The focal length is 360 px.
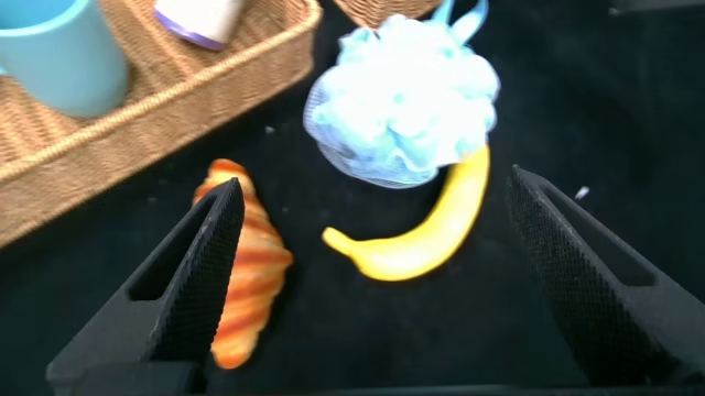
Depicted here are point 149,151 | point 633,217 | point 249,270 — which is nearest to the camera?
point 249,270

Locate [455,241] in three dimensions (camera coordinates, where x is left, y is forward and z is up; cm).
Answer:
(-8.9, 28.9, -3.7)

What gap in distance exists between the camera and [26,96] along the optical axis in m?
0.295

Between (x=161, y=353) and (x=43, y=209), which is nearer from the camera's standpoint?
(x=161, y=353)

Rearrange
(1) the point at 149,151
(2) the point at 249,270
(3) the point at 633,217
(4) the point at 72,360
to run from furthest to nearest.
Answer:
(3) the point at 633,217 > (1) the point at 149,151 > (2) the point at 249,270 > (4) the point at 72,360

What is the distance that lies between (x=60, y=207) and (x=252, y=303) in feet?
0.562

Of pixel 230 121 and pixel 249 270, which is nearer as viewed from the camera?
pixel 249 270

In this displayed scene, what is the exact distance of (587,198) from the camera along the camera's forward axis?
0.360m

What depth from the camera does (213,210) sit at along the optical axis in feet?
0.331

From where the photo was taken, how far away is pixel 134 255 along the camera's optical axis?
0.891 ft

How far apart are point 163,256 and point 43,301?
0.245 m

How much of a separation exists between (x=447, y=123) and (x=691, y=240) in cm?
30.8

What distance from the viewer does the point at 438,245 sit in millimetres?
284

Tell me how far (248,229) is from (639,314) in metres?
0.216

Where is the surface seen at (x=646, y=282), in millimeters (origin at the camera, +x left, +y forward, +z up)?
(-64, 75, -18)

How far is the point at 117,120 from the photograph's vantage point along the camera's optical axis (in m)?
0.243

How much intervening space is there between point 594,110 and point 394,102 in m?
0.297

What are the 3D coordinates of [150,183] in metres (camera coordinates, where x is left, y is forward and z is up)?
(0.163, 0.296, 0.011)

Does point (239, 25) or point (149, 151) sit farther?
point (239, 25)

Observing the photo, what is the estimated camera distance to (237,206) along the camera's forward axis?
117 mm

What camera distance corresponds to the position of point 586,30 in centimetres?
46.0

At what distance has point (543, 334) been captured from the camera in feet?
0.970

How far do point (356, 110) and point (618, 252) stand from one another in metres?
0.196
